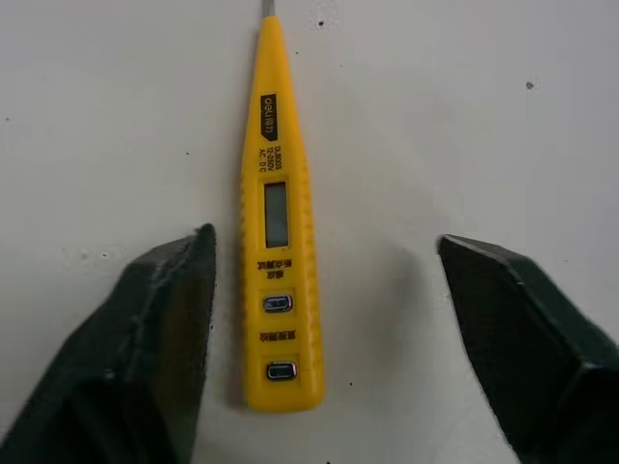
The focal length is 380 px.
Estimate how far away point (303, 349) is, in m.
0.09
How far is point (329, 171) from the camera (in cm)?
10.6
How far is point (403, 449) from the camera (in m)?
0.09
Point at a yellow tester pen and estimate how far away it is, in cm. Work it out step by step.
Position in the image: (279, 290)
Opposite edges: (241, 207), (311, 205)
Apparent span = √((311 - 241)² + (207 - 205)²) = 70 px
Actual span ≈ 1.8 cm
Depth = focal length × actual span / apparent span = 380 × 1.8 / 70 = 9.8 cm
